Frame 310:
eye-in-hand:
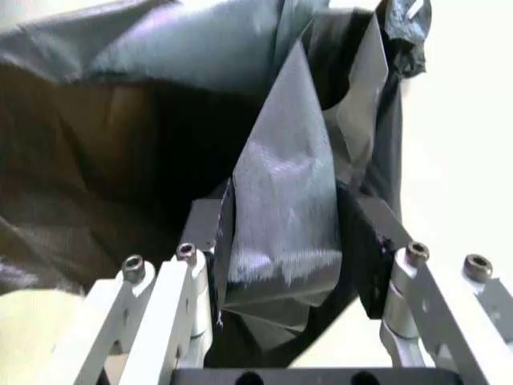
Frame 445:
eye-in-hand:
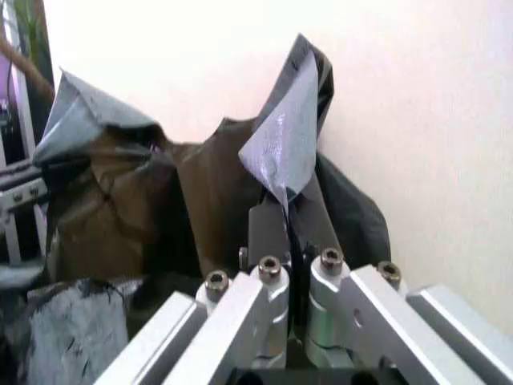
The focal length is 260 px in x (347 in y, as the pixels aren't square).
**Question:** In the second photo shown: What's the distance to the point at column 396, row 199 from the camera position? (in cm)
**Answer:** 40.6 cm

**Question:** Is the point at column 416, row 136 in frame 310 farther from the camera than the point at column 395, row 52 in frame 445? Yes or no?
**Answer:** No

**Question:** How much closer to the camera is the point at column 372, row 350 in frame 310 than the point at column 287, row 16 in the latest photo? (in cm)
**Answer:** 12.1 cm

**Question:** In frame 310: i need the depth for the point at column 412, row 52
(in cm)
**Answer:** 27.3 cm

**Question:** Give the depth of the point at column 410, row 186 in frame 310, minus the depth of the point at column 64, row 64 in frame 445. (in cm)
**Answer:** -30.6 cm

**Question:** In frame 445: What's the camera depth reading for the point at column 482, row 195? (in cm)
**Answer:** 36.6 cm

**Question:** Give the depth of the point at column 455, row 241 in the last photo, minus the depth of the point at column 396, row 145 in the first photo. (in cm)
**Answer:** 11.5 cm

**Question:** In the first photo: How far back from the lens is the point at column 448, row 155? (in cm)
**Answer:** 28.5 cm

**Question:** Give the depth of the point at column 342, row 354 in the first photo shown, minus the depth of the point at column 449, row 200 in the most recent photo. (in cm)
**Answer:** -7.2 cm

